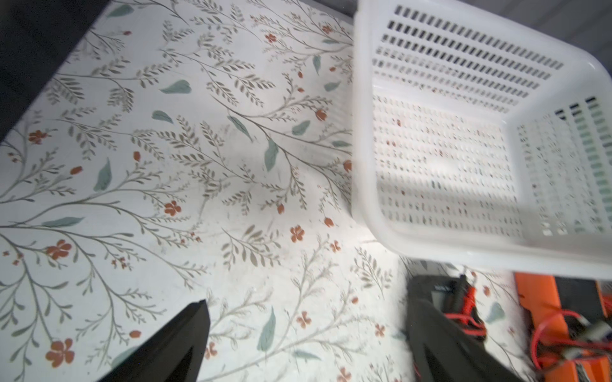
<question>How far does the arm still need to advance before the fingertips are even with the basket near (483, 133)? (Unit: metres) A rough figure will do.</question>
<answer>That'd be 0.28 metres.</answer>
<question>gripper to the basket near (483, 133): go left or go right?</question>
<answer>Pretty sure it's right.</answer>
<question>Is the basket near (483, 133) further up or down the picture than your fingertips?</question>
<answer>In the picture, the basket near (483, 133) appears further up.</answer>
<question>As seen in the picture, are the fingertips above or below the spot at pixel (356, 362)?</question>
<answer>The fingertips appear above the spot at pixel (356, 362) in the picture.</answer>
